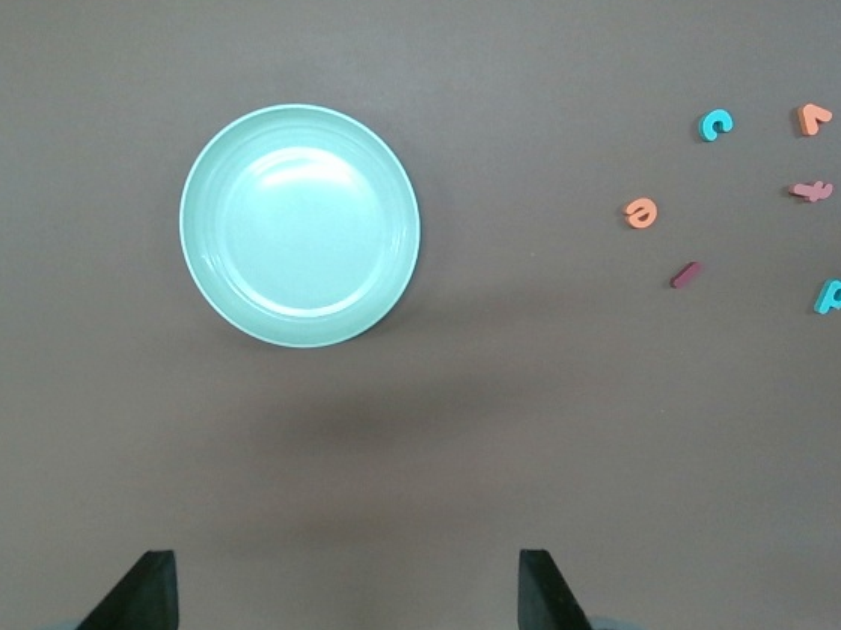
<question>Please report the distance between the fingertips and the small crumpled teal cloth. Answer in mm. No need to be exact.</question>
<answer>Small crumpled teal cloth not visible</answer>
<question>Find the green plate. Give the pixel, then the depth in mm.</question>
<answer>(300,226), 495 mm</answer>
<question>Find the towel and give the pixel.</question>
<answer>Not found</answer>
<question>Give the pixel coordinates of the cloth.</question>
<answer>Not in the image</answer>
